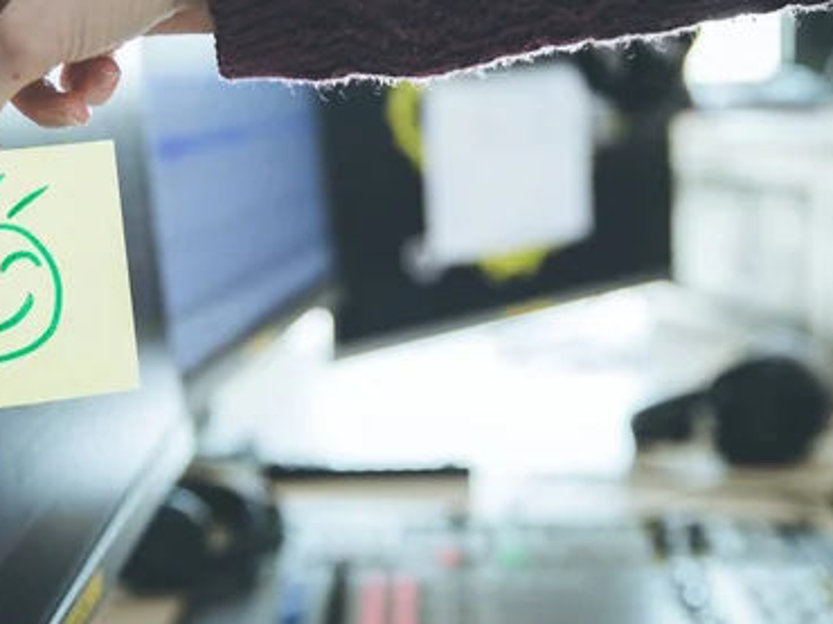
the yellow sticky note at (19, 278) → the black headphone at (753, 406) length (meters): 0.71
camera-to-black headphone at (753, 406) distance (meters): 1.22
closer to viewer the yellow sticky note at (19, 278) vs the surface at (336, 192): yellow sticky note at (19, 278)
